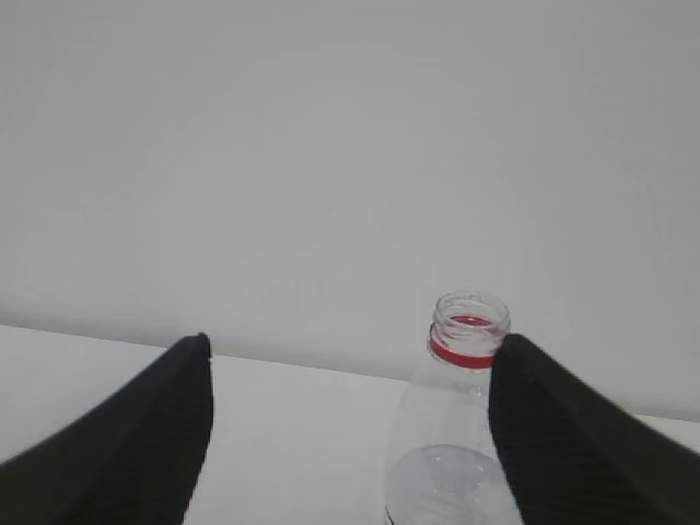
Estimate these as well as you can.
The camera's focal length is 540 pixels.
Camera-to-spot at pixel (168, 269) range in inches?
about 21.3 inches
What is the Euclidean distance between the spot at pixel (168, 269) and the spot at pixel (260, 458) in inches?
about 8.4 inches
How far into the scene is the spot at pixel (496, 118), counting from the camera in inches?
about 16.2 inches
